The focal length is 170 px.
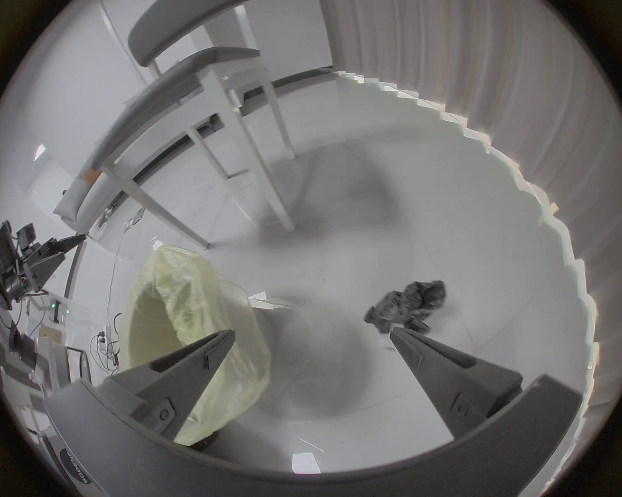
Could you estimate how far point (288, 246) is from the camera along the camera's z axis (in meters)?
0.472

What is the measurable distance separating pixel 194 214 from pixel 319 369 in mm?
766

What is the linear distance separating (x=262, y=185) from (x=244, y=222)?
0.261 meters

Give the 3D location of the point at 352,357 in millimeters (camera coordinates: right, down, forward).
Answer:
(90, 230, 316)

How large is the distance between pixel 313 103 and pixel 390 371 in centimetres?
147.1

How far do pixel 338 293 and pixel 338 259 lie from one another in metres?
0.087

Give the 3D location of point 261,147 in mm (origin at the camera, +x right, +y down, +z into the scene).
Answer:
(-254, -535, 780)

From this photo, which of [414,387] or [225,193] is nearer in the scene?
[414,387]

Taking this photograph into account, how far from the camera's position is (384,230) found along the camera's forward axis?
1.406ft

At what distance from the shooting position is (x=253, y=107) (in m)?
1.241

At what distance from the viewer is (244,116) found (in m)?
1.157

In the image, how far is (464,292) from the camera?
0.311m

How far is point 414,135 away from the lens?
59.1 centimetres

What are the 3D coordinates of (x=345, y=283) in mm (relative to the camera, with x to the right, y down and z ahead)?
(83, 82, 391)

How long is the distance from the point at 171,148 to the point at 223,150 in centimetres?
101.0

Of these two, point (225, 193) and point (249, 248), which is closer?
point (249, 248)

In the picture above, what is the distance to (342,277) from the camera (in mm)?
400

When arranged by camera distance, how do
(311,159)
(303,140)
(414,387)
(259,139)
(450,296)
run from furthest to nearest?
(259,139), (303,140), (311,159), (450,296), (414,387)

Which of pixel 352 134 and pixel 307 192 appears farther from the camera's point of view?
pixel 352 134

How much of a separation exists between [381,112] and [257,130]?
0.753 metres

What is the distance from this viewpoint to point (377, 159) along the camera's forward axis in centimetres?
55.7

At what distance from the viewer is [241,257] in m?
0.492

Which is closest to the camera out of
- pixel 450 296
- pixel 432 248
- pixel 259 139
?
pixel 450 296
